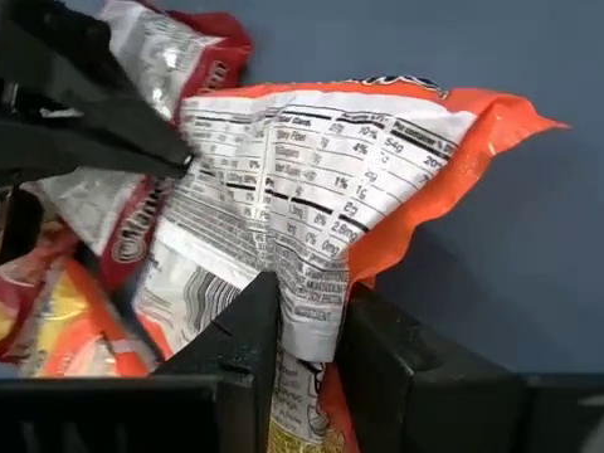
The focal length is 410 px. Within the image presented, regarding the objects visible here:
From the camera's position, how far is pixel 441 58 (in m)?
0.13

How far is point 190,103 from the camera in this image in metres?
0.16

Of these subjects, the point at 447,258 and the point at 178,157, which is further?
the point at 178,157

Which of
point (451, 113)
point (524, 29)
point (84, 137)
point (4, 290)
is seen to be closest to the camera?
point (451, 113)

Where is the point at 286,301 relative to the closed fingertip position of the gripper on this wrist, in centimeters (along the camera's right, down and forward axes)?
(-0.6, -0.1, -1.3)

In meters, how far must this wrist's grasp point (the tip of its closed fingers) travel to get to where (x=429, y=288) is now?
0.04

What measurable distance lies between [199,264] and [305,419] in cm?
6.1

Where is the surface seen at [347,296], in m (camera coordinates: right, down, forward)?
(0.010, 0.016, 0.092)

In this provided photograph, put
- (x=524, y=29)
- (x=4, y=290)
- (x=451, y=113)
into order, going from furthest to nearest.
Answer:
(x=4, y=290) > (x=524, y=29) > (x=451, y=113)

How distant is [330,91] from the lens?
112mm

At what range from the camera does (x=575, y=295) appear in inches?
4.13

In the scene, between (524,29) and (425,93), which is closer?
(425,93)

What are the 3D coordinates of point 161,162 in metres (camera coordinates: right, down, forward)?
(-0.053, -0.024, 0.151)

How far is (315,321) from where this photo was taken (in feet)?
0.30

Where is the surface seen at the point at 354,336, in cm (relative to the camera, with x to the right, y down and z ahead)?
(1.1, 2.3, 8.6)

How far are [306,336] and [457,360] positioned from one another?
0.04 meters

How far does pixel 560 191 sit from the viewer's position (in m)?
0.11

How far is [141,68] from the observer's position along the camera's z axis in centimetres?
18.2

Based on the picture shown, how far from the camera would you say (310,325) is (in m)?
0.09

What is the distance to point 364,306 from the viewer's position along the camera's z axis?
85 millimetres

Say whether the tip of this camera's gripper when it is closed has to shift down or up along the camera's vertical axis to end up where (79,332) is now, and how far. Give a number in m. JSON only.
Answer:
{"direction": "down", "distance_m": 0.033}

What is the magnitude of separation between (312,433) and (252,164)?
0.244 feet

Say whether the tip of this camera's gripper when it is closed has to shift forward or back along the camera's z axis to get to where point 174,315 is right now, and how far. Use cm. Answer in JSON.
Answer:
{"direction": "forward", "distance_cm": 3.1}

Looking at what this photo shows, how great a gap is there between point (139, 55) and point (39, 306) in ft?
0.49

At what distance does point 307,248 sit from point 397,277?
0.150ft

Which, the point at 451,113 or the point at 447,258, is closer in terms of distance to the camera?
the point at 451,113
